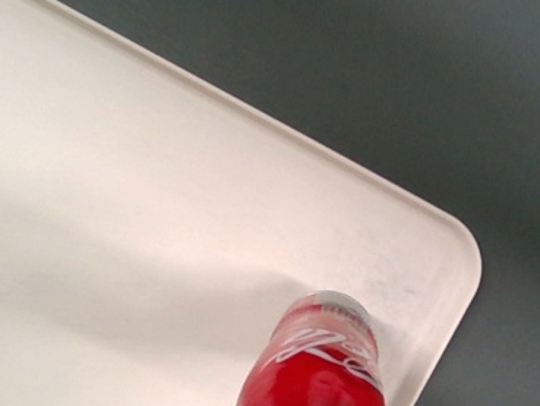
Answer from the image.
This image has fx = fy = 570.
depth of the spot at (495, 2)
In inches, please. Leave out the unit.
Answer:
13.8
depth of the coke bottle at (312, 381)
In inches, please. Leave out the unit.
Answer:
6.1
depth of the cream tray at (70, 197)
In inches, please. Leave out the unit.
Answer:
14.0
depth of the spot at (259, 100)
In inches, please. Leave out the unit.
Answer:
14.0
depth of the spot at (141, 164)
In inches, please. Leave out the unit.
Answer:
14.0
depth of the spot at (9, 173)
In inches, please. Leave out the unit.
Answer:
14.1
